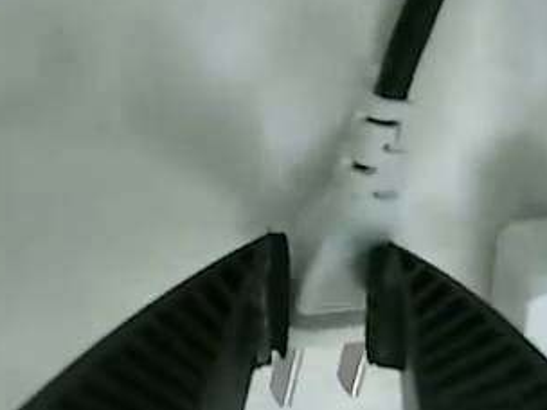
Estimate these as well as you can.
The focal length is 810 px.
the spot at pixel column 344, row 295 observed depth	14.2 centimetres
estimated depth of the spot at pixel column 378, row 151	13.4 centimetres
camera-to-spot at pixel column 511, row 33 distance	13.0 centimetres
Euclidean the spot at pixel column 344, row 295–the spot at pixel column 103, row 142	5.0 centimetres
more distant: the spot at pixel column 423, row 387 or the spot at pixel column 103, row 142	The spot at pixel column 103, row 142
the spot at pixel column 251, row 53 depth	13.2 centimetres
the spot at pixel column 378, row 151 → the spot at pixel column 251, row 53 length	2.7 centimetres
